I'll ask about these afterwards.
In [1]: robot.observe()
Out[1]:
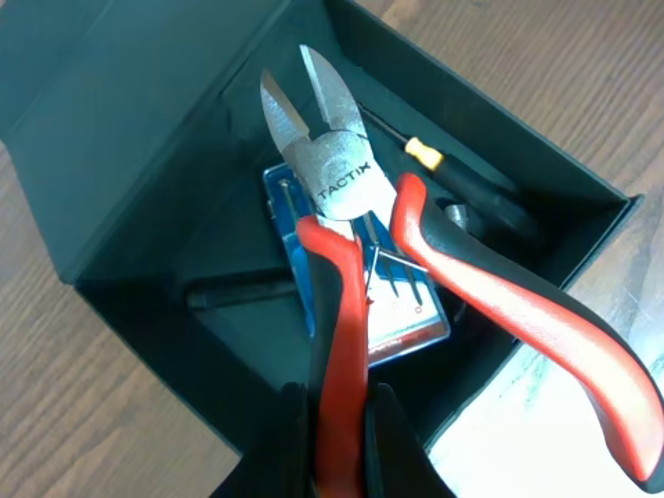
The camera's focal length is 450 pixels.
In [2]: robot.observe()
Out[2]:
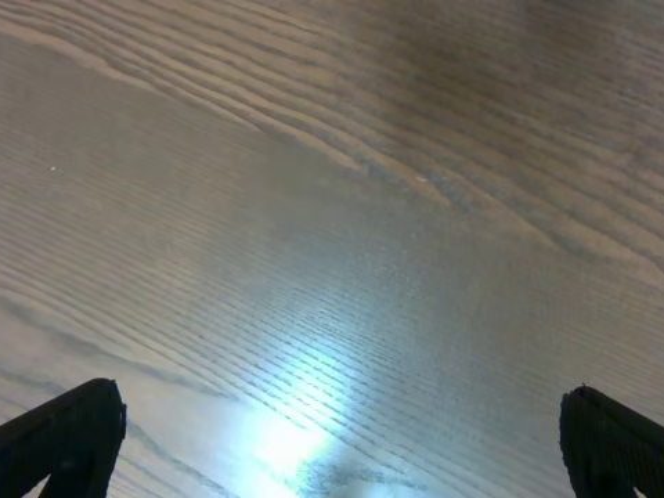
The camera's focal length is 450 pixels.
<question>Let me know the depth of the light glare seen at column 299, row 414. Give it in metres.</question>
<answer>About 0.315 meters.</answer>
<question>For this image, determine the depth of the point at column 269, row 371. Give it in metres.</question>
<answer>About 0.318 meters.</answer>
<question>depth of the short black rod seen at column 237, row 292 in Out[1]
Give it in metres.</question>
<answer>About 0.284 meters.</answer>
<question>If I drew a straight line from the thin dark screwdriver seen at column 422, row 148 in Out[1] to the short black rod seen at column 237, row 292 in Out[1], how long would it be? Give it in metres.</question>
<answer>About 0.144 meters.</answer>
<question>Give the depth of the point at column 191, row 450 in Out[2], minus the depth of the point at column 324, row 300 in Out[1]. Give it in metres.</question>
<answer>0.239 meters.</answer>
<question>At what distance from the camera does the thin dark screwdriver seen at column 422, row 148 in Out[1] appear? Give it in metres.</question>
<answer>About 0.270 meters.</answer>
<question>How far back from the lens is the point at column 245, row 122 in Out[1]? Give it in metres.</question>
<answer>About 0.258 meters.</answer>
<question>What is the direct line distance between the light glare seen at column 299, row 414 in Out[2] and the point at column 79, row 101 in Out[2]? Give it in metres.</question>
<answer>About 0.276 meters.</answer>
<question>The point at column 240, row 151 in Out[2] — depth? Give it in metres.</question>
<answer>About 0.313 meters.</answer>
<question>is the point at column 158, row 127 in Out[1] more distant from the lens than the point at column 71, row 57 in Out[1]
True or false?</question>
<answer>False.</answer>
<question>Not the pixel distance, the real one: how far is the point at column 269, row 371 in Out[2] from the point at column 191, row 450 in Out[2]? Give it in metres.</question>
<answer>About 0.086 meters.</answer>
